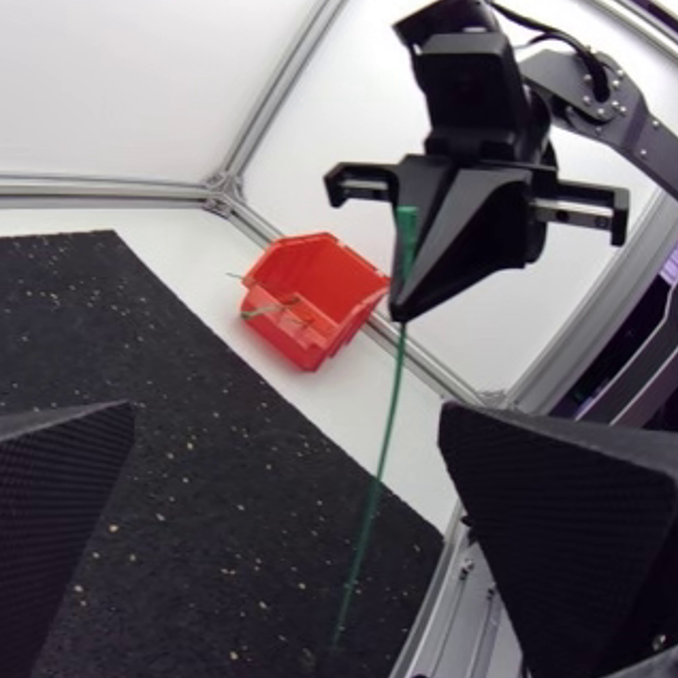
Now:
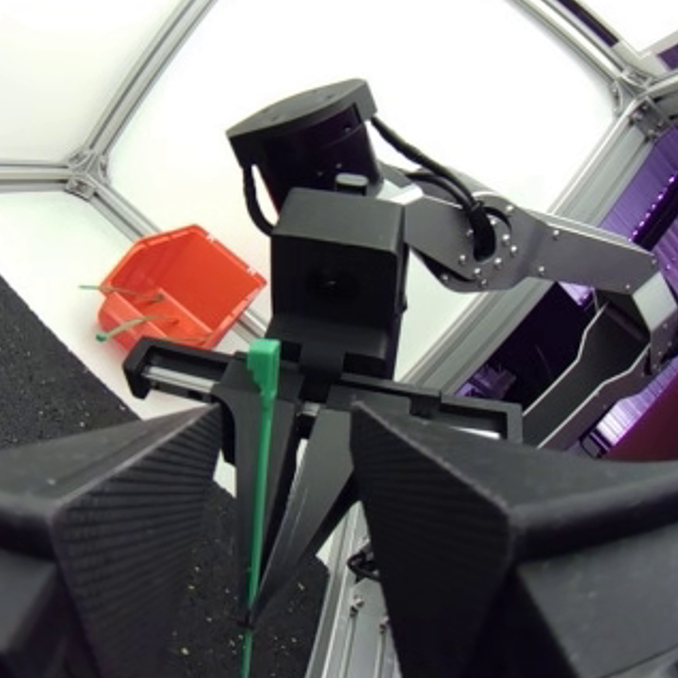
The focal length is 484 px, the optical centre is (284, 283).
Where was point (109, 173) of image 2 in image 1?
[245, 193]
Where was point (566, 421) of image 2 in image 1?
[654, 370]
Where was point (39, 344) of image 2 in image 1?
[187, 326]
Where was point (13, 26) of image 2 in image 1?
[151, 61]
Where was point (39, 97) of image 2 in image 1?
[177, 123]
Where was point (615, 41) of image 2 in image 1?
out of view
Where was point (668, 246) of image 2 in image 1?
out of view
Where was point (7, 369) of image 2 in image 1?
[159, 343]
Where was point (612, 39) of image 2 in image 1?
out of view
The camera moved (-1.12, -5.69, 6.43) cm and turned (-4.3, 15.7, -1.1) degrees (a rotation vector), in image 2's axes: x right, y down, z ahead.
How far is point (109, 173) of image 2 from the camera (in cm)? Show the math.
In image 1: (245, 193)
Lens distortion: too large to triangulate
Estimated depth ≈ 86.8 cm
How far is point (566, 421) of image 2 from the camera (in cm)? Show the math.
In image 1: (654, 370)
Lens distortion: too large to triangulate
Estimated depth ≈ 32.3 cm
